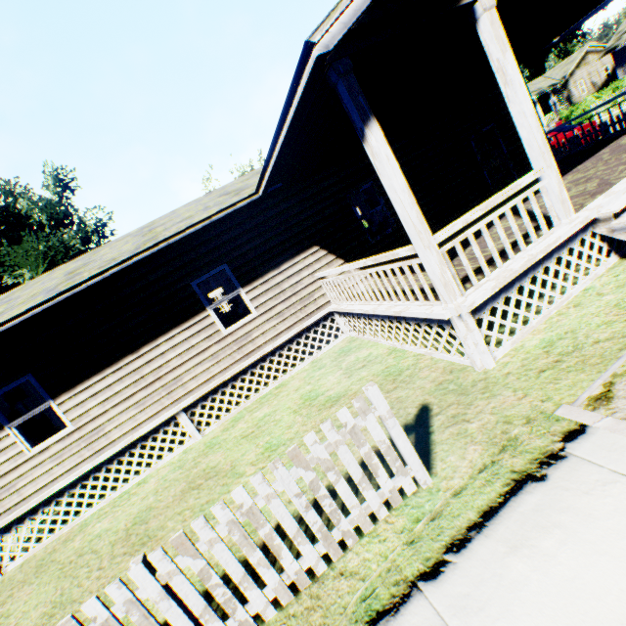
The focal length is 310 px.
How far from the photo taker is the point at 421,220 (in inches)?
162

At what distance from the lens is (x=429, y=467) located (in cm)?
356

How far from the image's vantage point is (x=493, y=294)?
461cm

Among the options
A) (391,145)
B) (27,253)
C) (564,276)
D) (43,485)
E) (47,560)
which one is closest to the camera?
(564,276)

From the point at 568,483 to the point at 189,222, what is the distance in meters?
7.60

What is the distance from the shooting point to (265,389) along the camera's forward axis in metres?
8.68

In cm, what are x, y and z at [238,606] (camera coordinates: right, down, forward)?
(-67, 263, 280)

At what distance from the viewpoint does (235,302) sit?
59.1ft

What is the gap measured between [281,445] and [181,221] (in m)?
5.99

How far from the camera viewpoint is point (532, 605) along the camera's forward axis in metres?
2.03

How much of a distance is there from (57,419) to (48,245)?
23929mm

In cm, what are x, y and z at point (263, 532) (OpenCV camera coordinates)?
(-45, 200, 285)

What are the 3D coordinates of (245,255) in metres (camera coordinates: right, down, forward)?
(-1.79, -1.53, 8.35)

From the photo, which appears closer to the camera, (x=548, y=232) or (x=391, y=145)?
(x=548, y=232)

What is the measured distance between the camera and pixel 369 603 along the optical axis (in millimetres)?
2539

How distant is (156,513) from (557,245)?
8.39 m

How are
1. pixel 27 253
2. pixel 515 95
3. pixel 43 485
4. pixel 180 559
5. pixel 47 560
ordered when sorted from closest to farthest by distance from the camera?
1. pixel 180 559
2. pixel 515 95
3. pixel 47 560
4. pixel 43 485
5. pixel 27 253

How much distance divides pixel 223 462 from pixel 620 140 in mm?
13226

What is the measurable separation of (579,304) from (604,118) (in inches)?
1083

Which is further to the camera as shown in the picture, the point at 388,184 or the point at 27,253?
the point at 27,253

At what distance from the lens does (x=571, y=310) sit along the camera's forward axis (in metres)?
4.75

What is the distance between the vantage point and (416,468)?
130 inches

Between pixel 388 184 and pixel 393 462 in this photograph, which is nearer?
pixel 393 462
